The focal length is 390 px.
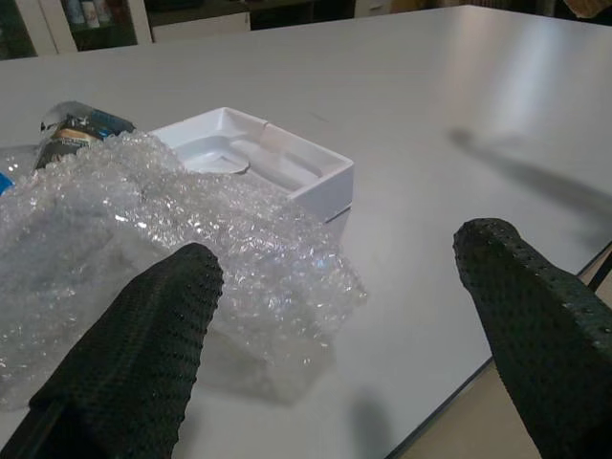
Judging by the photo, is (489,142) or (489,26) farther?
(489,26)

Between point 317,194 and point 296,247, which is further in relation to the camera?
point 317,194

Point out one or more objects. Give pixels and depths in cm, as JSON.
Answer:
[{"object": "bubble wrap", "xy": [163, 229], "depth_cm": 13.0}]

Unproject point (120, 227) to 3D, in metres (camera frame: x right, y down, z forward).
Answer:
(-0.063, -0.002, 0.128)

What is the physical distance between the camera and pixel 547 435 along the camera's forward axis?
0.064 metres

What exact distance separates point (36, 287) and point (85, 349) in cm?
9.6

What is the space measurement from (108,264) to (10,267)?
0.033 meters

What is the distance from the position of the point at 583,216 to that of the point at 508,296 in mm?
257

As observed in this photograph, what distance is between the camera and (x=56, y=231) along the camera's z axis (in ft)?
0.440

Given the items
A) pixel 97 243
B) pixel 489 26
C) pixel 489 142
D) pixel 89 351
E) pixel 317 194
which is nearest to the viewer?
pixel 89 351

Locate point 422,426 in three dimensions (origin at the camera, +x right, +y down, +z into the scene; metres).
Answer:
(0.045, 0.079, 0.158)

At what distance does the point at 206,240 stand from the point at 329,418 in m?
0.087

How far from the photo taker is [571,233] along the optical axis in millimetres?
263

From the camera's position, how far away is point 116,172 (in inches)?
6.03

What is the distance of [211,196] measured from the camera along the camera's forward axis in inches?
5.87

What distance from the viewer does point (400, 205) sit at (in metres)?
0.280

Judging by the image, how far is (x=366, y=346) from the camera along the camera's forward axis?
0.183 meters

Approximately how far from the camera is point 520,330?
0.239 ft
